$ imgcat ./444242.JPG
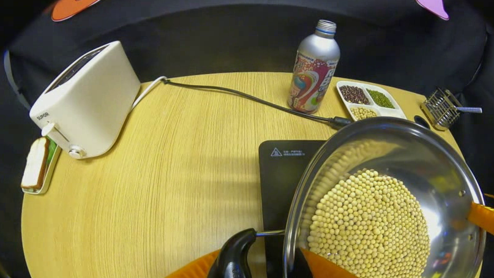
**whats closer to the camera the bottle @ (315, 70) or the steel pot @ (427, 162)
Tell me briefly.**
Looks like the steel pot.

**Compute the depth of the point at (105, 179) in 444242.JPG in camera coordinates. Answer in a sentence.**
It's 28.4 cm away.

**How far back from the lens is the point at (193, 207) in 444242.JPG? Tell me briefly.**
Roughly 25.4 cm.

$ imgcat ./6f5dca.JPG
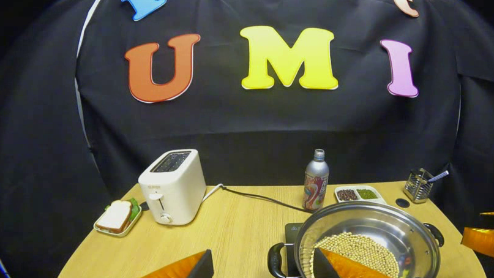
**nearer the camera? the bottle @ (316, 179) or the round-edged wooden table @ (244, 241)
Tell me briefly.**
The round-edged wooden table.

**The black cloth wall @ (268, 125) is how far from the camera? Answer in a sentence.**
It's about 61.6 cm away.

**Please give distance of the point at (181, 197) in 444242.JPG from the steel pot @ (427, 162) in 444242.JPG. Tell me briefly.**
About 33.4 cm, straight-line.

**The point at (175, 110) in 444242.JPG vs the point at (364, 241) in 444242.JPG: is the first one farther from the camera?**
Yep

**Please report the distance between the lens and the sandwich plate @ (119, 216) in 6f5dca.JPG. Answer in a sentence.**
Its depth is about 40.2 cm.

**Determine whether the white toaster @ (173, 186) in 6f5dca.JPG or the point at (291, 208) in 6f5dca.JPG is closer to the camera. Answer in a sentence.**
The white toaster @ (173, 186) in 6f5dca.JPG is in front.

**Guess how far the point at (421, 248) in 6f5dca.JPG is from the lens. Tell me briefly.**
Depth: 18.9 cm.

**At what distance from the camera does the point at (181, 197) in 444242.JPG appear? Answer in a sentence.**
It's roughly 26.3 cm from the lens.

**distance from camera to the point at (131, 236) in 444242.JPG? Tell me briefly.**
Approximately 22.5 cm.

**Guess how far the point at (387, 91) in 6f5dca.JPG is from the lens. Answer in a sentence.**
It's about 55.0 cm away.

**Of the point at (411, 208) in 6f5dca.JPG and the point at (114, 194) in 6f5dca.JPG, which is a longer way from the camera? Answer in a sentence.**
The point at (114, 194) in 6f5dca.JPG is farther.

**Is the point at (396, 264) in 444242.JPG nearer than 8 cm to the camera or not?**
Nope

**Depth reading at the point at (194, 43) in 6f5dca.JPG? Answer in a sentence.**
The depth is 54.6 cm.

